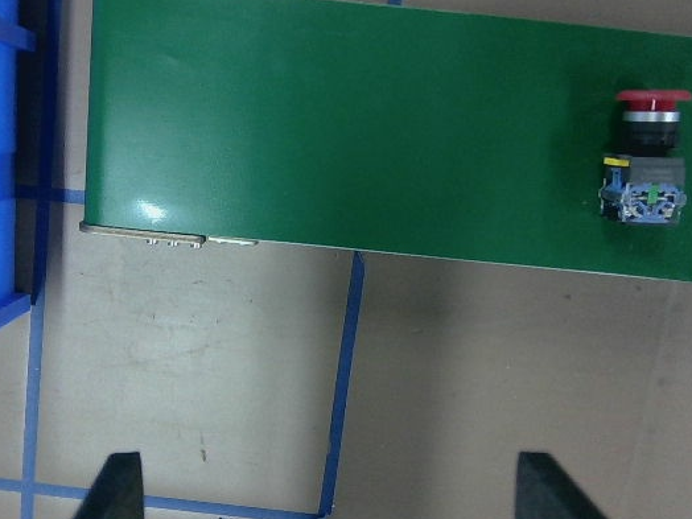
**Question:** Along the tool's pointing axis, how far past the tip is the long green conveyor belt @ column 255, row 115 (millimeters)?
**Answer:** Roughly 233 millimeters.

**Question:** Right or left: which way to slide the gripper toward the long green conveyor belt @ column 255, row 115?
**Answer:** Should be left.

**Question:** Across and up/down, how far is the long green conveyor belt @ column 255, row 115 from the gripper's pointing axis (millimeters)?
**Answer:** Shift 34 millimeters left and 112 millimeters up.

